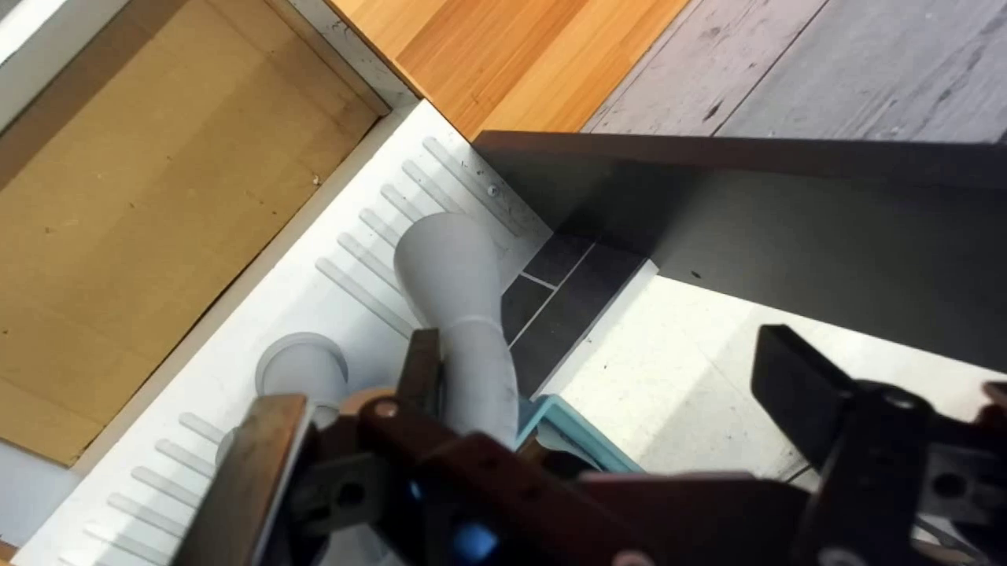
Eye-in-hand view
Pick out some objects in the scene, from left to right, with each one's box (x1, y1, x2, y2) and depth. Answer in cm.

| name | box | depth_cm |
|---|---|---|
| brown cardboard sheet | [0, 0, 377, 465] | 36.9 |
| black panel | [475, 132, 1007, 371] | 14.5 |
| black panel | [501, 275, 551, 344] | 34.0 |
| black panel | [511, 244, 645, 397] | 29.5 |

